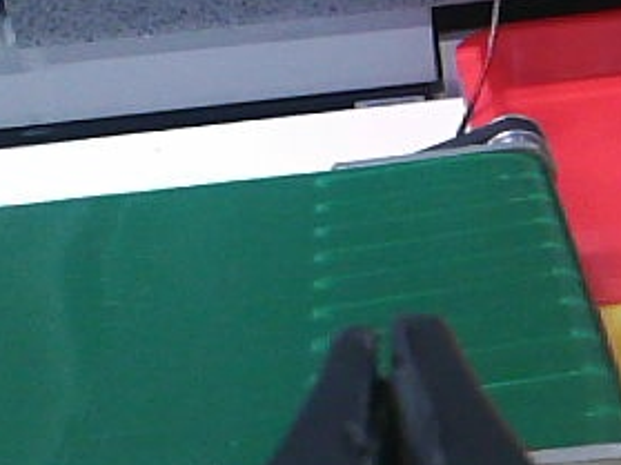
How far does the point at (421, 136) sit from the point at (190, 299) in cm? Just the number.
25.2
How far does the point at (608, 412) sit from the point at (21, 221) in cm? Just the number.
22.0
How far does the point at (606, 225) sit from the point at (148, 377) in cm? Just the number.
23.4
Who's closer to the camera, the point at (156, 167) or the point at (21, 221)?
point at (21, 221)
How far from the camera would you say the point at (148, 377) is in cm? Just the number.
31.4
